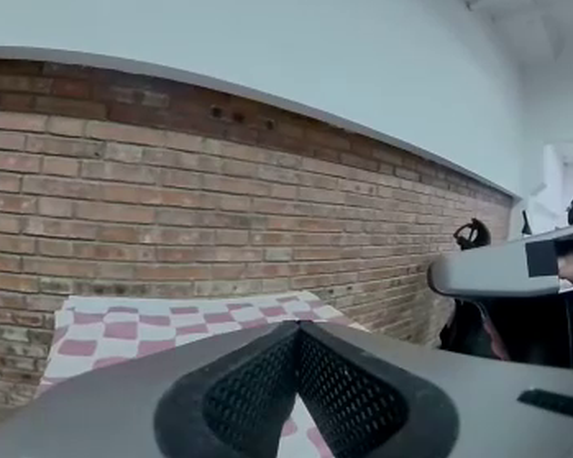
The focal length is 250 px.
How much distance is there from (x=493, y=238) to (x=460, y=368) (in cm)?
275.2

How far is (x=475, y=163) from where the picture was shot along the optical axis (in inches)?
52.81

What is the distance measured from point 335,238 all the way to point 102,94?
0.979m

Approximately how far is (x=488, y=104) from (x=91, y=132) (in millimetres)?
2332

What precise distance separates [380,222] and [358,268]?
0.806 feet

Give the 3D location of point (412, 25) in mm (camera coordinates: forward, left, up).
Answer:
(913, -637, 1011)

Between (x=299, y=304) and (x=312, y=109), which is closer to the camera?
(x=312, y=109)

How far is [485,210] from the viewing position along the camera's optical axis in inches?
71.16

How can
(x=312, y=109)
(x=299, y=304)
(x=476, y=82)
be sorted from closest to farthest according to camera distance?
(x=312, y=109) → (x=299, y=304) → (x=476, y=82)

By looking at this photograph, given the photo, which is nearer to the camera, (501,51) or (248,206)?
(248,206)

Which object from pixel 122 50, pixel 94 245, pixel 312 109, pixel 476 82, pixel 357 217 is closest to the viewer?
pixel 122 50

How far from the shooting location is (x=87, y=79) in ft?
1.747

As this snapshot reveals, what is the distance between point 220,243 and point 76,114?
59.7 centimetres

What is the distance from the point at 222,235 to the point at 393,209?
2.777 ft

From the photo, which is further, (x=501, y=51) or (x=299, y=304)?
(x=501, y=51)

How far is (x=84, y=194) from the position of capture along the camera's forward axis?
1.959 ft

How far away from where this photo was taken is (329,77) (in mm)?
749

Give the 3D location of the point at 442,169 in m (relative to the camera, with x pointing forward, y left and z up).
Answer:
(1.368, -0.983, 0.356)

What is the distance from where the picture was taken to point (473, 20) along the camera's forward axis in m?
1.231

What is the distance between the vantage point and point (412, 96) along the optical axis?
96.4 centimetres

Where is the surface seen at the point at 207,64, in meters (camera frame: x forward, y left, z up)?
(0.569, 0.218, 0.440)

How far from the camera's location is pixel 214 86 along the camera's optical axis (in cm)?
63.3

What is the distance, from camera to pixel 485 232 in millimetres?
1036
